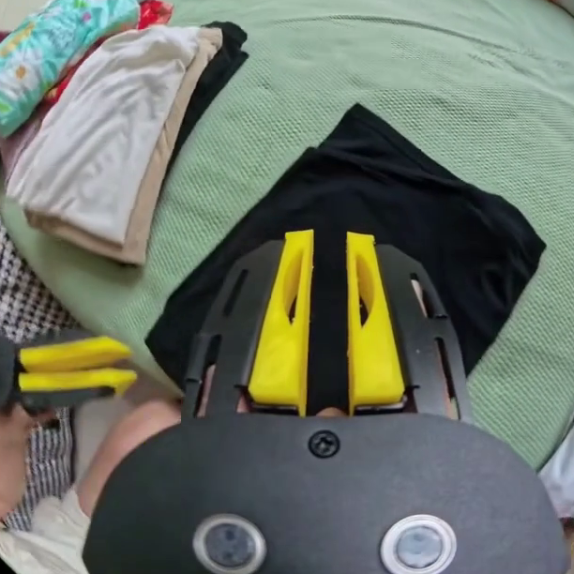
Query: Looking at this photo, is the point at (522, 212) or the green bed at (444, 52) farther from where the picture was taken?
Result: The green bed at (444, 52).
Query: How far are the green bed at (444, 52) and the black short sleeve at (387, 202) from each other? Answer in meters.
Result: Around 0.354 meters.
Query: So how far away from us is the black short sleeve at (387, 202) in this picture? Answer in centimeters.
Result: Around 28.2 centimeters.
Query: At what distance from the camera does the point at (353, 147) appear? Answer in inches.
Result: Around 11.7 inches.
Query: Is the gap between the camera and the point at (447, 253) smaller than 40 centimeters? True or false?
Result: True.
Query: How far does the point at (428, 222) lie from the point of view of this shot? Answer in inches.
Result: Around 10.7 inches.
